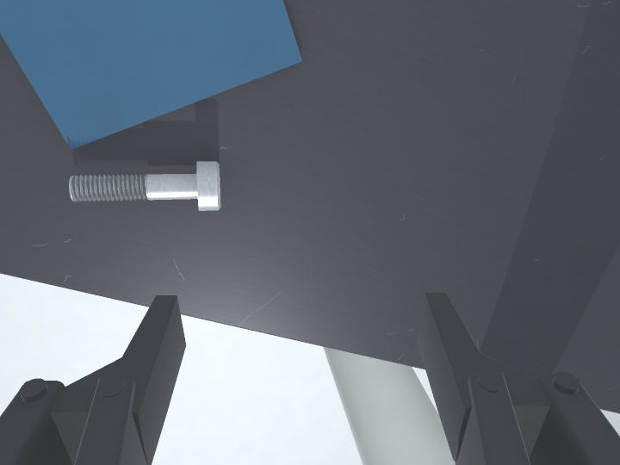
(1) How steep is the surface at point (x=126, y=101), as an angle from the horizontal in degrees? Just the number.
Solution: 0
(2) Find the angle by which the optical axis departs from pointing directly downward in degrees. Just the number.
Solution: 29
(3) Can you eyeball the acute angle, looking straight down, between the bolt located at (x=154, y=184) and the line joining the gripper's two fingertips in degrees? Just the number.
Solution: 3
